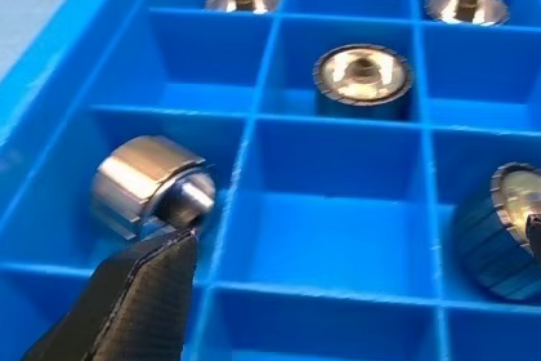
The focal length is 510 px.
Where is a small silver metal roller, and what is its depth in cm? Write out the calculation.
Pixel: (152, 182)
Opposite edges: (91, 194), (210, 177)
Span in the image = √((210 - 91)² + (194 - 177)²) = 120 px
Real span ≈ 3.4 cm
Distance from the camera = focal length × real span / span in the image = 510 × 3.4 / 120 = 14.4 cm
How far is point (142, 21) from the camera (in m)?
0.19
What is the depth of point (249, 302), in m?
0.12
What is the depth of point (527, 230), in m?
0.11
